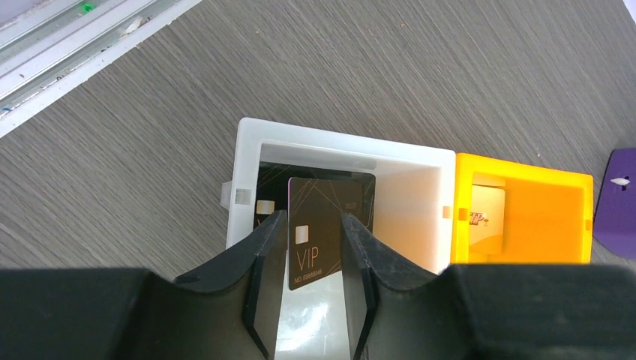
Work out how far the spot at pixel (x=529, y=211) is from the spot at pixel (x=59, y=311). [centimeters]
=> 28.7 cm
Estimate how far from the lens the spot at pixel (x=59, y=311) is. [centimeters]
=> 3.1 cm
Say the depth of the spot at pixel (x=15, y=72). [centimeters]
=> 18.4 cm
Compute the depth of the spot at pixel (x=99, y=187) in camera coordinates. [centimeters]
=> 19.0 cm
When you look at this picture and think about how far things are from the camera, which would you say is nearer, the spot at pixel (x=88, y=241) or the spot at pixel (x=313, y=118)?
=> the spot at pixel (x=88, y=241)
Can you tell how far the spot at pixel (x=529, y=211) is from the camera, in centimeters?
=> 24.8 cm
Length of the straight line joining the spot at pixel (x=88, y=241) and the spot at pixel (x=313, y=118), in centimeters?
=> 16.1 cm
